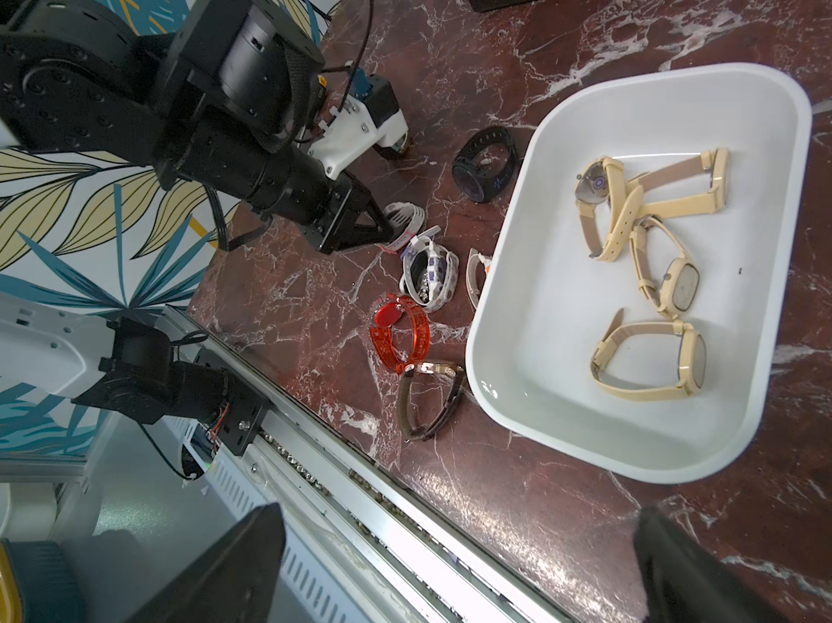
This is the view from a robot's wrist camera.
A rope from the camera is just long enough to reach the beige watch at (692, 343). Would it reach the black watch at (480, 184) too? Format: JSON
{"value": "no"}
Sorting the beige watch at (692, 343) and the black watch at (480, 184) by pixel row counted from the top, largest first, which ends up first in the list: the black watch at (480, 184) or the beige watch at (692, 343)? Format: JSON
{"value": "the beige watch"}
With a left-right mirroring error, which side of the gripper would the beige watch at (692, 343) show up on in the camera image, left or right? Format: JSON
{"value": "left"}
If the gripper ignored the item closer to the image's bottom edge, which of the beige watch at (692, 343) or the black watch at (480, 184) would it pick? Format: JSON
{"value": "the black watch"}
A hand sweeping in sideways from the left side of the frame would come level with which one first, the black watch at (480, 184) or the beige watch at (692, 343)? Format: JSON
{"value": "the black watch"}
